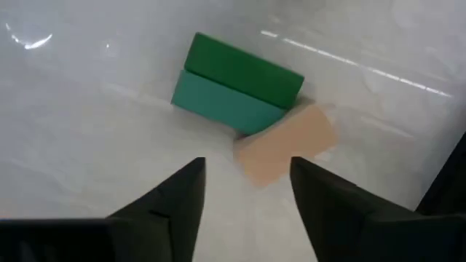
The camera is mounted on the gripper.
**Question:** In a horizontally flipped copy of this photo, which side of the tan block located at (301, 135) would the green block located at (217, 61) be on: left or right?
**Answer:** right

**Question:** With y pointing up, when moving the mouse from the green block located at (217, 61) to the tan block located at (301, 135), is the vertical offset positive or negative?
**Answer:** negative

